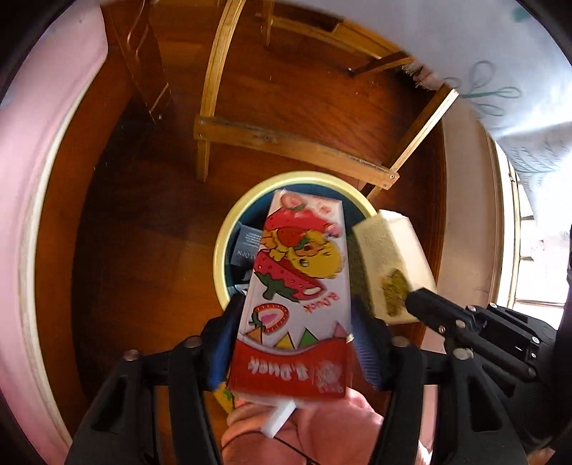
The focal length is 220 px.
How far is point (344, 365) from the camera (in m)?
0.079
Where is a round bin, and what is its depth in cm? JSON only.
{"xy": [306, 181], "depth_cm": 28.3}
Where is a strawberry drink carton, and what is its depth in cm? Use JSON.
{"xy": [290, 351], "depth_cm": 8.2}
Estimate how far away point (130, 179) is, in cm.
40.9
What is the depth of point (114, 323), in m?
0.394
